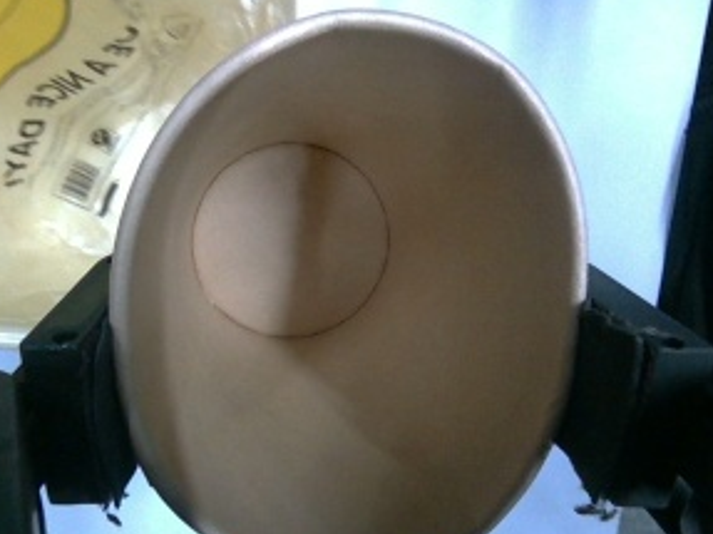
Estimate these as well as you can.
Does the camera see the spot at pixel (x=33, y=187) at a greater distance than the cup at (x=346, y=214)?
Yes.
Tell me the distance from the viewpoint to the spot at pixel (x=227, y=224). Answer in a sentence.
The depth is 0.137 m.
Is the spot at pixel (x=676, y=460) nearer the camera than the spot at pixel (x=264, y=301), or is it the reverse? Answer in a sentence.
The spot at pixel (x=676, y=460) is nearer the lens.
Need depth of the spot at pixel (x=150, y=463) from the camera. Answer in a sentence.
The spot at pixel (x=150, y=463) sits about 0.072 m away.
If you stretched a string from the cup at (x=346, y=214) straight to the spot at pixel (x=676, y=460), how long would it be? Tell me briefly.
Somewhere around 0.084 m.
Checking: how far is the spot at pixel (x=644, y=257) from my camera right now? Answer in a sentence.
I'd say 0.377 m.
The spot at pixel (x=550, y=510) is how far from the camera? Answer in a sentence.
The camera is 0.389 m from the spot at pixel (x=550, y=510).
